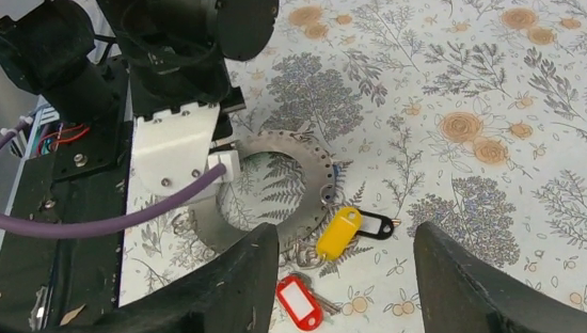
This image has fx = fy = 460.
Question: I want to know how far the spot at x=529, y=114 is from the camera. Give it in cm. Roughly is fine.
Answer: 42

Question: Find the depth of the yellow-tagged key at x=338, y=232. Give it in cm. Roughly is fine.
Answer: 38

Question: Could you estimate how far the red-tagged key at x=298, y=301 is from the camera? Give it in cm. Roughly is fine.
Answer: 36

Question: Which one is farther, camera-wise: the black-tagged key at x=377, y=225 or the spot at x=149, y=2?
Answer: black-tagged key at x=377, y=225

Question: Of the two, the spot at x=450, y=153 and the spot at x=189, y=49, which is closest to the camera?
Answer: spot at x=189, y=49

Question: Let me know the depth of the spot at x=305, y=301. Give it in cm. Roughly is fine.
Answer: 36

